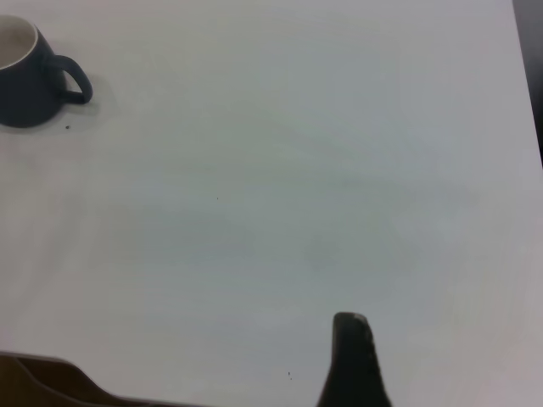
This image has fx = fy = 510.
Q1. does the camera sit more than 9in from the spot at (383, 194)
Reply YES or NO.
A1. YES

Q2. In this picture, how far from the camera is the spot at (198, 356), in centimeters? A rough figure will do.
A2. 45cm

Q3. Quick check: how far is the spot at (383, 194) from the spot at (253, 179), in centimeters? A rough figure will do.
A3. 14cm

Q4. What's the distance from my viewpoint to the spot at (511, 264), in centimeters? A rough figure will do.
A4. 50cm

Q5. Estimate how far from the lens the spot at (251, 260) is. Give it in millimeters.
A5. 493mm

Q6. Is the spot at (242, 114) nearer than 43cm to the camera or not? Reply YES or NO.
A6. NO

